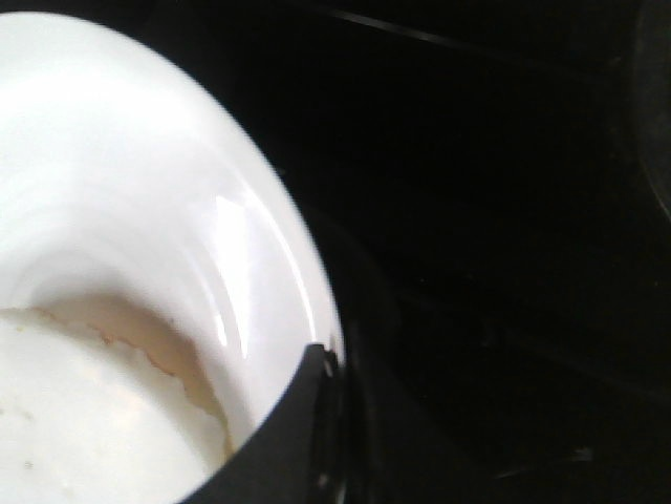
The spot at (196, 417) lies at roughly 13.7 cm from the camera.
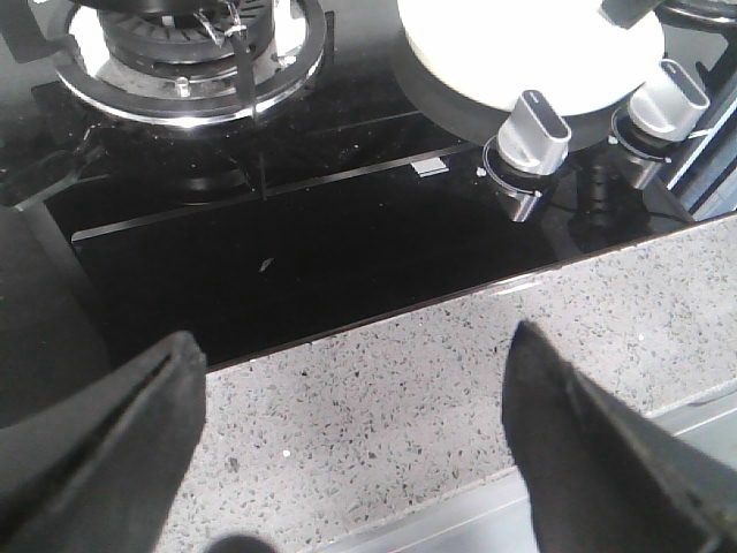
The spot at (533, 399) lies at roughly 10.1 cm from the camera.
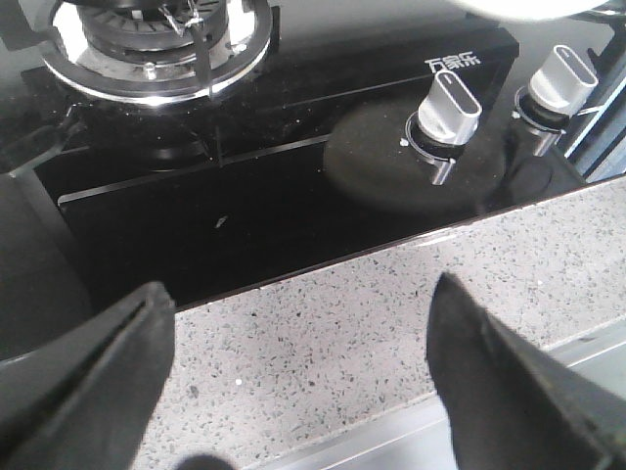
The spot at (299, 175) lies at roughly 31.5 cm from the camera.
